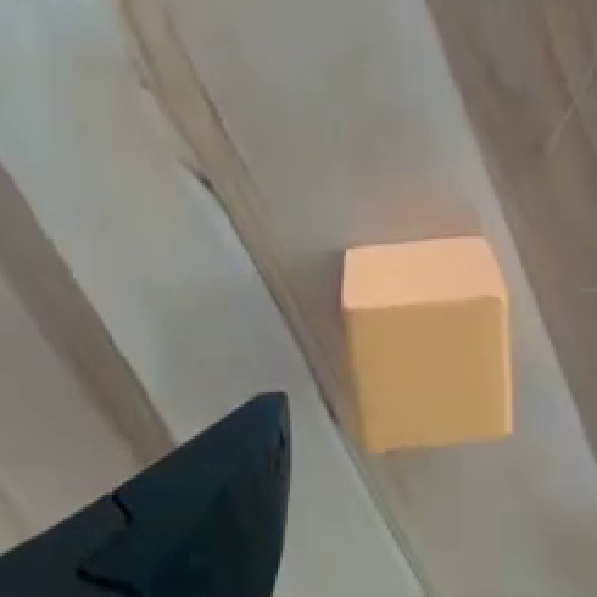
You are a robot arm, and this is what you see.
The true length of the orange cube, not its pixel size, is 4 centimetres.
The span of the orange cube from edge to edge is 3 centimetres.
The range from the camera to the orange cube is 14 centimetres.
